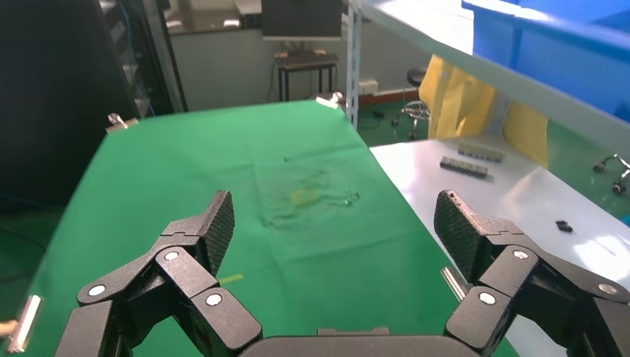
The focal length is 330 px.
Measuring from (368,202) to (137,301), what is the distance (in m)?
0.539

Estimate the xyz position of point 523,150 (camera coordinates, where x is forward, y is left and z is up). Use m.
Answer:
(0.907, -0.582, 0.089)

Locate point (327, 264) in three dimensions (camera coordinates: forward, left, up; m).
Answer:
(0.496, -0.015, -0.126)

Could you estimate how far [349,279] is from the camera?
0.475 m

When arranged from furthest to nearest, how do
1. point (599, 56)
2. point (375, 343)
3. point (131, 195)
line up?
point (131, 195), point (599, 56), point (375, 343)

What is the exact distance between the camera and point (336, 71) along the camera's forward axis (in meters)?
2.644

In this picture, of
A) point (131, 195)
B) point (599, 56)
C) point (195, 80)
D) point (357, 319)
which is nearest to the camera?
point (599, 56)

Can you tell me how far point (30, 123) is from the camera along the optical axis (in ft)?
5.394

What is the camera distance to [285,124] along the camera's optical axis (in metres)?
0.840

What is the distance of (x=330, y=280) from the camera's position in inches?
18.70

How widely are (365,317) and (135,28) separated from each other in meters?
2.327

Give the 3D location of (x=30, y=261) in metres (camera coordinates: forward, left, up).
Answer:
(1.639, 1.467, -0.405)

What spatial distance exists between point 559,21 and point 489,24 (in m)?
0.082

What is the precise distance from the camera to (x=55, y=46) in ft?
4.908

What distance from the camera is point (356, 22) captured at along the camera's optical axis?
71.4 cm

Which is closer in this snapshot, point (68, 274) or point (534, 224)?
point (68, 274)

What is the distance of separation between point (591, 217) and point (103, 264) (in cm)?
95.1

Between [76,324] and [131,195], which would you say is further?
[131,195]

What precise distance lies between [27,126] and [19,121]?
0.036m

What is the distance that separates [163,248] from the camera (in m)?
0.107

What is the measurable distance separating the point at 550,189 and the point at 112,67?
6.211ft

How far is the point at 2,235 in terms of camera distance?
1770 millimetres
